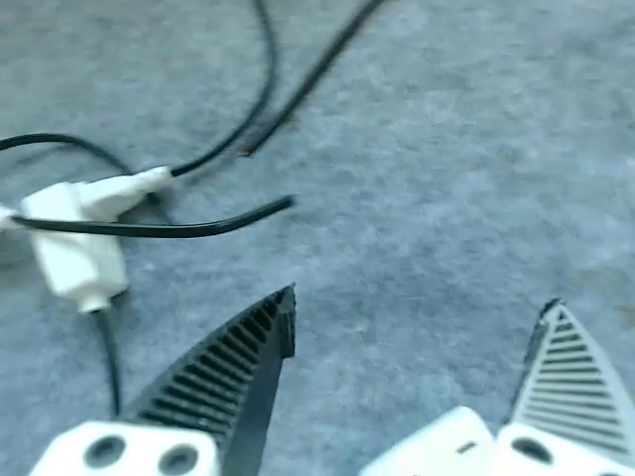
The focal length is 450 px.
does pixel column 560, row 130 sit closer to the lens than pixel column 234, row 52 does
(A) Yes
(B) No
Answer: (A) Yes
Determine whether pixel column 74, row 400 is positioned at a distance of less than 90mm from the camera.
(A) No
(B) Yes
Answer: (A) No
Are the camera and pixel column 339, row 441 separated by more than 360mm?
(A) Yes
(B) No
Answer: (B) No
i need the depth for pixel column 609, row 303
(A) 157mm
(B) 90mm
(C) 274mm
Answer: (A) 157mm
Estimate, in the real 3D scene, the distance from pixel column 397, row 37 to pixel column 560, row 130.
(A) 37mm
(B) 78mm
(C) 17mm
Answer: (B) 78mm
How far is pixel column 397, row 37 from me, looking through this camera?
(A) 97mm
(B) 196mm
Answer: (B) 196mm
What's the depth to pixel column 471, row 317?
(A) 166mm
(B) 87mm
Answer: (A) 166mm
